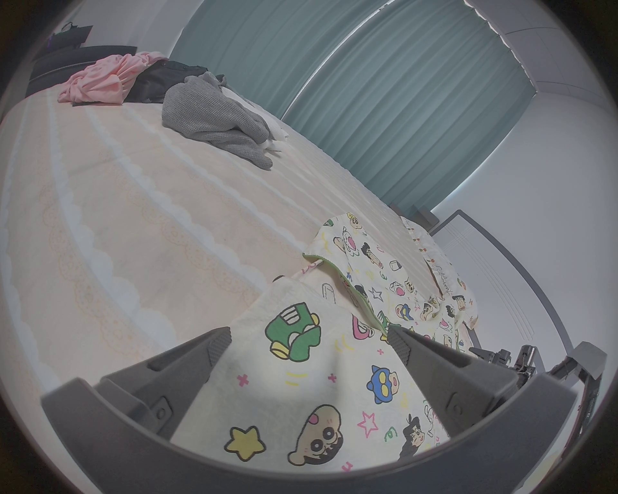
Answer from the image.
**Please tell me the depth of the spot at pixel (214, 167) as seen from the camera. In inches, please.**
~7.9in

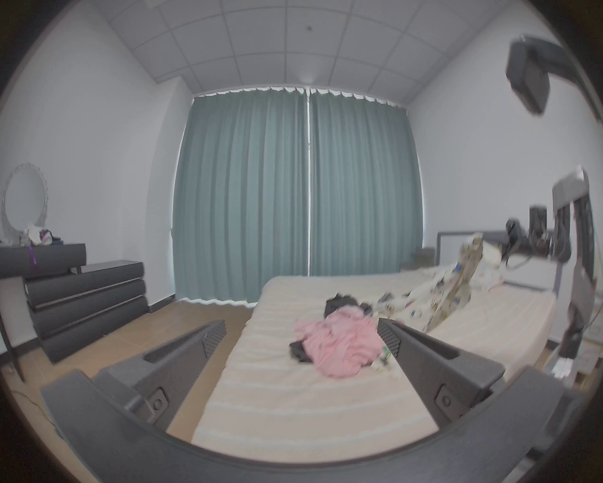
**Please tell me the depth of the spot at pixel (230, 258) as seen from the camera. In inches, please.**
~69.8in

